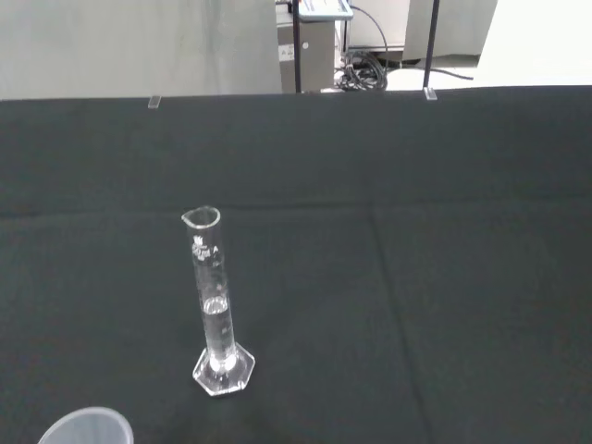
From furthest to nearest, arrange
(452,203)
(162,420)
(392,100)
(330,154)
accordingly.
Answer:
(392,100), (330,154), (452,203), (162,420)

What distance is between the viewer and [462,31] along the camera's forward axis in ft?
9.013

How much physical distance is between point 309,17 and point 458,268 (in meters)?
1.618

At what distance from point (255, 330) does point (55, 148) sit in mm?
499

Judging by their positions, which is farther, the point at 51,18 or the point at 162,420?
the point at 51,18

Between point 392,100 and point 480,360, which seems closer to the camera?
point 480,360

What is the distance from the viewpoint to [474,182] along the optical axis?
820 mm

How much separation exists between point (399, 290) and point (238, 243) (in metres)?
0.210

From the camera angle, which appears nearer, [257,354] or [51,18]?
[257,354]

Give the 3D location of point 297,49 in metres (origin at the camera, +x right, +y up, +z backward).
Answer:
(-0.004, 0.616, -2.008)

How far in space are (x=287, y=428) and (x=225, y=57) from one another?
5.087 feet

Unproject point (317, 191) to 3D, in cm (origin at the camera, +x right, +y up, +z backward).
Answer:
(2.8, 4.6, -80.5)

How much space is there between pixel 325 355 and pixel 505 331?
196mm

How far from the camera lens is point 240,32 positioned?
73.65 inches

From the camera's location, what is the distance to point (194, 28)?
173.1cm

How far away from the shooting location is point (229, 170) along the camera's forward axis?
2.772ft

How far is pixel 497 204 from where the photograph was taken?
0.779 meters

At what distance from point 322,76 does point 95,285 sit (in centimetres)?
175.0

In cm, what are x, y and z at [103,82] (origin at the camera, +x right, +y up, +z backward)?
(-53.2, 38.2, -155.1)

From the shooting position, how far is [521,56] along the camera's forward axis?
142.0cm

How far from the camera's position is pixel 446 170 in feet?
2.767

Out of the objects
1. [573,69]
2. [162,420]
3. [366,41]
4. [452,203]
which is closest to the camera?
[162,420]

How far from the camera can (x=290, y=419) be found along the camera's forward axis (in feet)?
1.731
